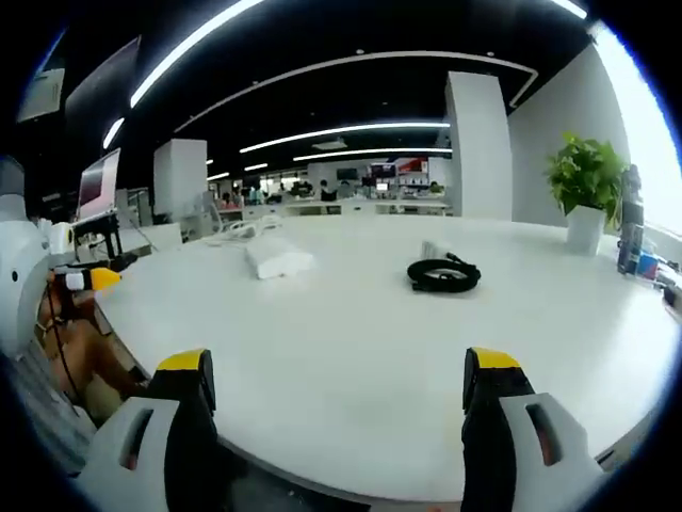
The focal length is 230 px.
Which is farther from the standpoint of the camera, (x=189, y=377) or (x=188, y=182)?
(x=188, y=182)

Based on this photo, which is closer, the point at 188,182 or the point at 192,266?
the point at 192,266

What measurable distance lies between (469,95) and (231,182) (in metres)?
5.519

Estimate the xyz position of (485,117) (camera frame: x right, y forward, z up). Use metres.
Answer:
(2.005, 2.172, 1.884)

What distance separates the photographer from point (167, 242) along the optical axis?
5.854 feet

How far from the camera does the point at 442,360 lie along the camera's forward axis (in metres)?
0.155

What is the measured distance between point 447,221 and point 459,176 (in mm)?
2158

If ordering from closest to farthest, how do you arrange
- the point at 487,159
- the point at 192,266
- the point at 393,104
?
1. the point at 192,266
2. the point at 487,159
3. the point at 393,104

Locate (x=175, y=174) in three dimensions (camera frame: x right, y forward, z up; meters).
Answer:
(-3.500, 3.635, 1.721)

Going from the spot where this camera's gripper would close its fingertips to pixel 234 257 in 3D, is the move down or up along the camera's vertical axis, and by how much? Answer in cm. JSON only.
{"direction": "up", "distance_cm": 4.9}

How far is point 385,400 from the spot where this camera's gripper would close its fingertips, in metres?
0.045

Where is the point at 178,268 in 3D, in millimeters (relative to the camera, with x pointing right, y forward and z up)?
(-378, 431, -31)

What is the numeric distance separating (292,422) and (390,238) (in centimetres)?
58.5

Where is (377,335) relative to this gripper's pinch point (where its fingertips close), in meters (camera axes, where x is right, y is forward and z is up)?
(0.025, 0.072, -0.020)

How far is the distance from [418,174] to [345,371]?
557.8 centimetres

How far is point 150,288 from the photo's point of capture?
306 millimetres

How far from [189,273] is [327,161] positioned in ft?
18.246

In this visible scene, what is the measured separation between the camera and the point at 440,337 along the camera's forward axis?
0.186 m

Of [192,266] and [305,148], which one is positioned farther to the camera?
[305,148]

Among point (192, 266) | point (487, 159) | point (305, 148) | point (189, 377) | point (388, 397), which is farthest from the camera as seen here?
point (305, 148)

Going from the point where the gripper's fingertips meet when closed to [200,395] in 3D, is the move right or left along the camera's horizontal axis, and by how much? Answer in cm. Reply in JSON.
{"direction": "left", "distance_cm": 6.5}

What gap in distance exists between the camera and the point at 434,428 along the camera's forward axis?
9.4 cm

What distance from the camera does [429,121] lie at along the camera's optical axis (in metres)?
3.892

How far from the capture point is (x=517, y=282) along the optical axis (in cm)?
28.5

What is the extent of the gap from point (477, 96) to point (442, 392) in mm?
3552

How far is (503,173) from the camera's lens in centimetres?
233.8

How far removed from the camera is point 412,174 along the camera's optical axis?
502.1 cm
